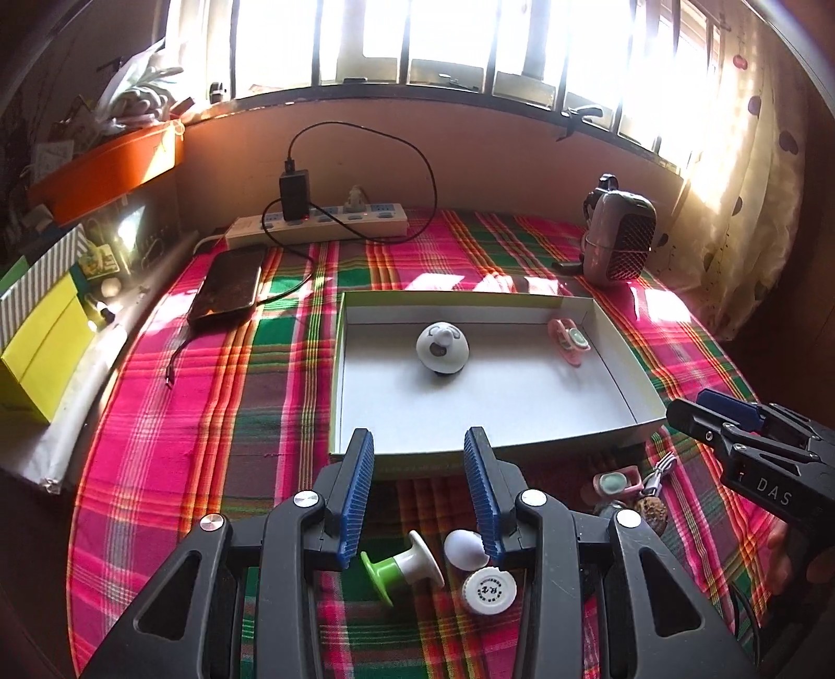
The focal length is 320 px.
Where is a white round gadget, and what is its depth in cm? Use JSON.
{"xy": [442, 345], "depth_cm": 23.8}
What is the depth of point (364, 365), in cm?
24.3
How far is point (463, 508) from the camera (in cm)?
17.2
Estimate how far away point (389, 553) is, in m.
0.151
